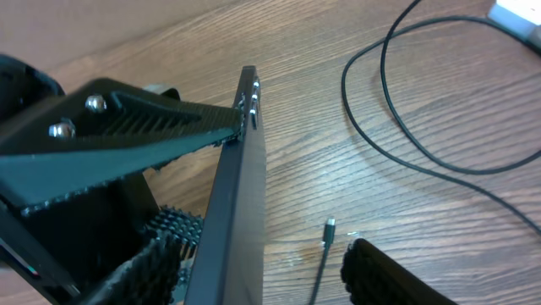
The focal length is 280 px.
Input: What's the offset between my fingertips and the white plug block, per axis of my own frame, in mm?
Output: right by 287, up by 80, forward by 269
